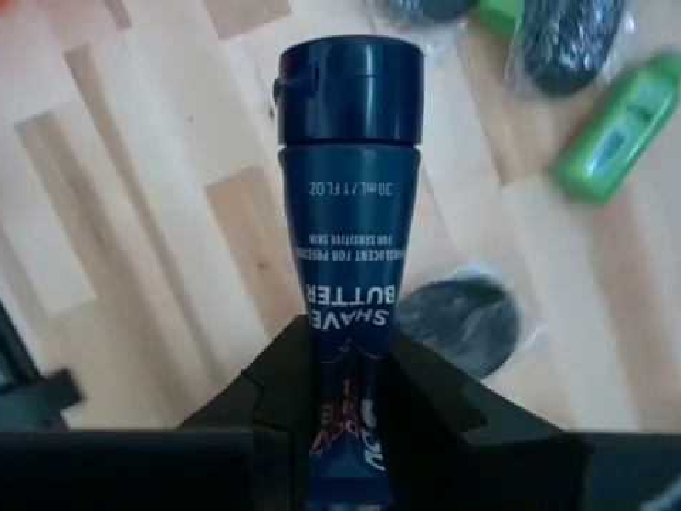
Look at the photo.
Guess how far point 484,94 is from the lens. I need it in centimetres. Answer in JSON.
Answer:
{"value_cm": 30.0}
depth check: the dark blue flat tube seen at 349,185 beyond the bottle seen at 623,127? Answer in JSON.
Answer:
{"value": false}
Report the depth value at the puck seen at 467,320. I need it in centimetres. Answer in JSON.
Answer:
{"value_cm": 31.4}
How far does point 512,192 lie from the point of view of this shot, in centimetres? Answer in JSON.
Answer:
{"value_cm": 31.3}
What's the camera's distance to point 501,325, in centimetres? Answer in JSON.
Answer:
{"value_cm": 31.9}
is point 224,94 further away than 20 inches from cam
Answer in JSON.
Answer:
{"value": false}
